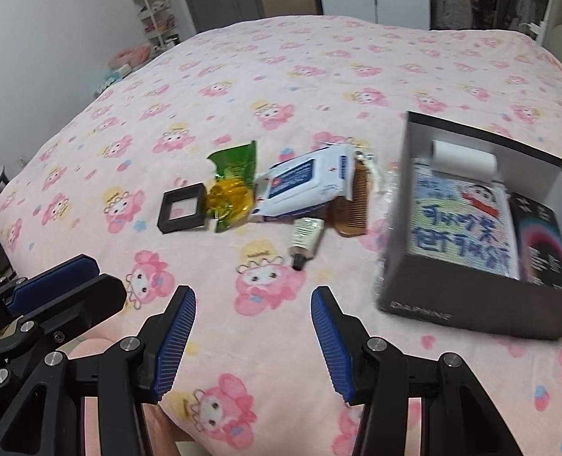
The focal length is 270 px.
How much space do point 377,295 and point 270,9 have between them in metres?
2.269

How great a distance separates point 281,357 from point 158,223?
24.2cm

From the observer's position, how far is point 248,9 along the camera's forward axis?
197.7 cm

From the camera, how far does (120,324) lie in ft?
0.954

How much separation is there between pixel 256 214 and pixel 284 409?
0.802 ft

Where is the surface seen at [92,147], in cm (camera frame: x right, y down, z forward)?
(-46.3, -20.0, 53.6)

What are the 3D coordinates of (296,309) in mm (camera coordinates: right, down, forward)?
(17, 87, 281)

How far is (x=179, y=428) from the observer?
221 millimetres

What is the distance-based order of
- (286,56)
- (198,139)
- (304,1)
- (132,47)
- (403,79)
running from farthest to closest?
(132,47) > (304,1) > (286,56) > (403,79) > (198,139)

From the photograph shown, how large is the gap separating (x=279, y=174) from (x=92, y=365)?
356 millimetres

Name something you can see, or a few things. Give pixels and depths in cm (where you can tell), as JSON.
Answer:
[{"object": "brown comb", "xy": [353, 201]}, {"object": "small tube", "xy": [306, 239], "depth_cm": 32.3}, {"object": "dark open box", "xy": [477, 302], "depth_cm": 19.9}, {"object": "shelf rack", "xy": [157, 21], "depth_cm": 174.3}]

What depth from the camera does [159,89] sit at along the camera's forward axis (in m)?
0.698

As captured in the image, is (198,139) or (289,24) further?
(289,24)

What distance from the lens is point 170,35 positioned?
76.71 inches

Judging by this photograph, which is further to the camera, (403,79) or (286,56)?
(286,56)

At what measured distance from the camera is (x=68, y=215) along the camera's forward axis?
39.9 cm

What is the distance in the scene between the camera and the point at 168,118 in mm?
545

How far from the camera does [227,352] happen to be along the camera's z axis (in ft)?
0.851
